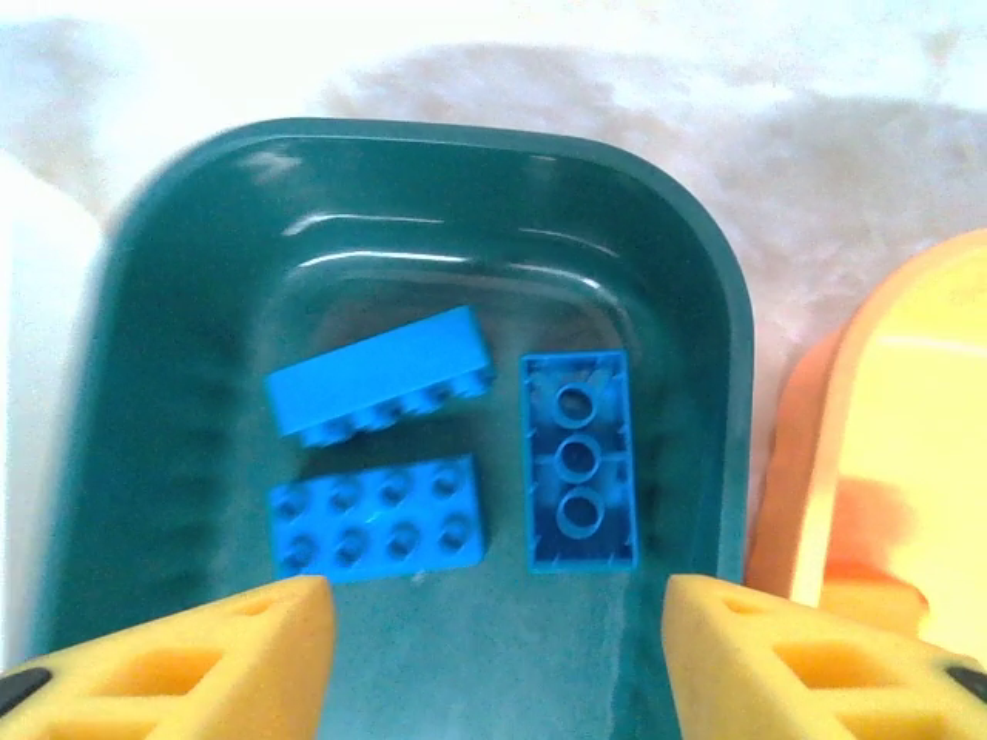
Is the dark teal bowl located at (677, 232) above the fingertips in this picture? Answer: yes
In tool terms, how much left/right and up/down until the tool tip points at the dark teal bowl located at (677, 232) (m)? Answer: 0.045 metres to the right, then 0.039 metres up
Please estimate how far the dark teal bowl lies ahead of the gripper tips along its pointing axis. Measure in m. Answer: 0.082 metres
